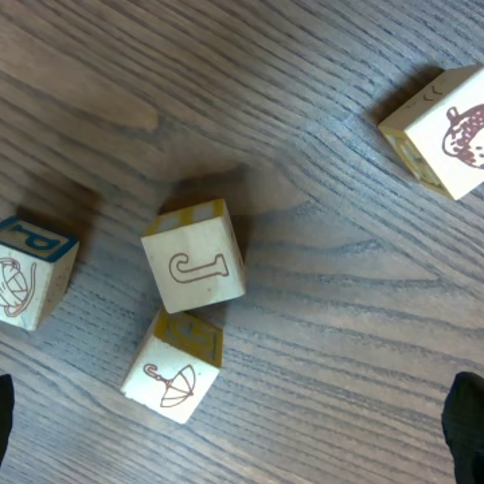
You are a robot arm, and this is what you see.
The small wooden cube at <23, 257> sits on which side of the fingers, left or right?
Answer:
left
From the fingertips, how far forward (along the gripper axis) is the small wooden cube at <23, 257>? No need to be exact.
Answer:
roughly 7 centimetres
